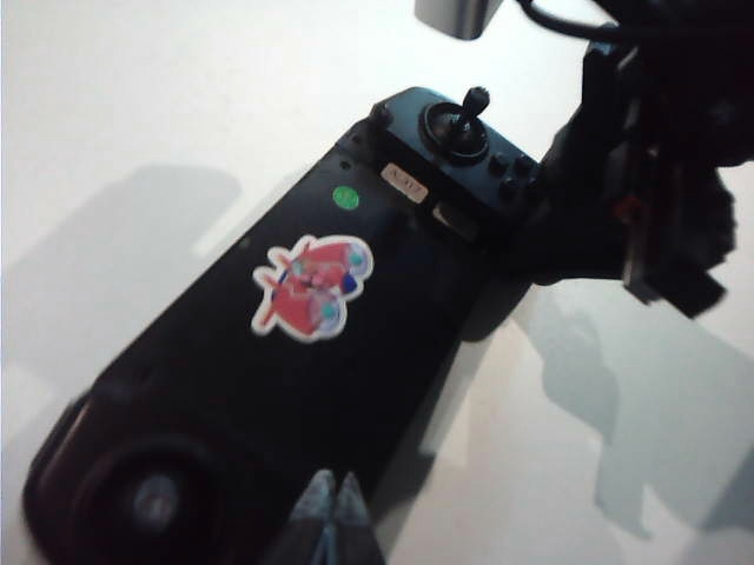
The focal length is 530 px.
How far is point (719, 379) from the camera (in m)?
0.276
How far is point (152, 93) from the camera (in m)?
0.224
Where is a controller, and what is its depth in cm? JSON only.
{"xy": [295, 361], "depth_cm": 16.1}
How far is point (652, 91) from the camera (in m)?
0.160
